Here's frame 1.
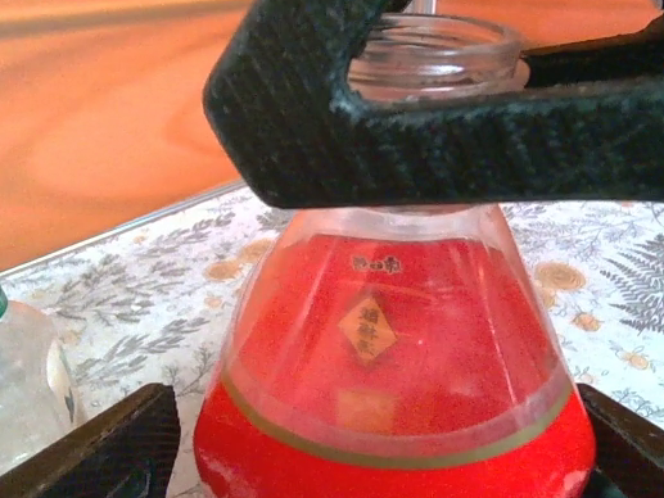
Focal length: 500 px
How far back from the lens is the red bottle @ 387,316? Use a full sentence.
The z-distance from the camera to the red bottle @ 387,316 is 76 millimeters.
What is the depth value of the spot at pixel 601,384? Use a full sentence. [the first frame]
The distance from the camera to the spot at pixel 601,384 is 307 millimeters.
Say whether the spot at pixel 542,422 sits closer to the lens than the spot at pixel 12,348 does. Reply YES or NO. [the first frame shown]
YES.
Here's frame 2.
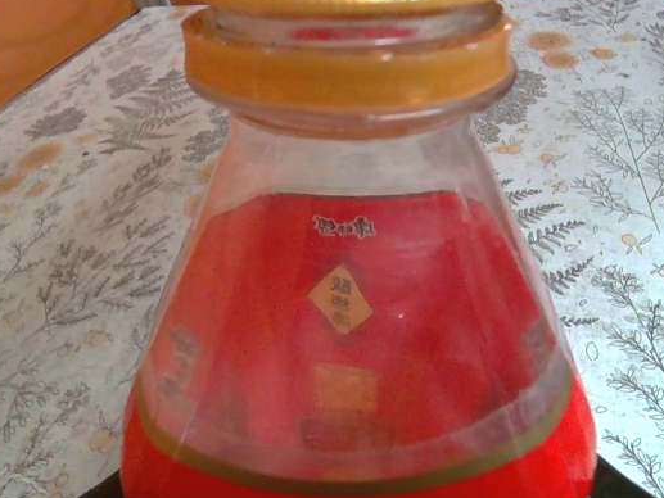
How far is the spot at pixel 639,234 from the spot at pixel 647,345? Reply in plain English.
Straight-line distance, the spot at pixel 639,234 to the spot at pixel 647,345: 78 millimeters.
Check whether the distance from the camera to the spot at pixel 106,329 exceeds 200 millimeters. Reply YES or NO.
YES.
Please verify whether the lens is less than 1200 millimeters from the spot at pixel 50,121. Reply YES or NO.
YES.
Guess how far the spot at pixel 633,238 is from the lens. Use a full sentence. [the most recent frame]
Along the camera's viewing axis, the spot at pixel 633,238 is 281 millimeters out.
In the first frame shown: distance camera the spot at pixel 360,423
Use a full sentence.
Looking through the camera, the spot at pixel 360,423 is about 69 millimeters away.
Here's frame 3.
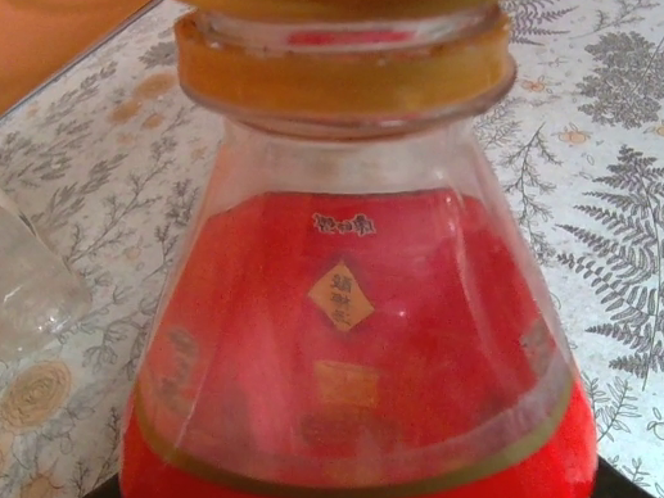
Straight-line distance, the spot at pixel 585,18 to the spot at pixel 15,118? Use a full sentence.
The spot at pixel 585,18 and the spot at pixel 15,118 sit about 512 millimeters from each other.
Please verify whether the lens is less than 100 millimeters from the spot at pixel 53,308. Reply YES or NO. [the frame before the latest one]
NO.
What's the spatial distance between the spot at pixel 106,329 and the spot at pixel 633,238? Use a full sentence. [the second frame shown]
The actual distance between the spot at pixel 106,329 and the spot at pixel 633,238 is close to 315 millimeters.
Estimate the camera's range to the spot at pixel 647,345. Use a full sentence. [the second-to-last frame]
The spot at pixel 647,345 appears at a camera distance of 235 millimeters.
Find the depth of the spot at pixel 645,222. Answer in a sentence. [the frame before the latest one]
The camera's distance to the spot at pixel 645,222 comes out to 287 millimeters.
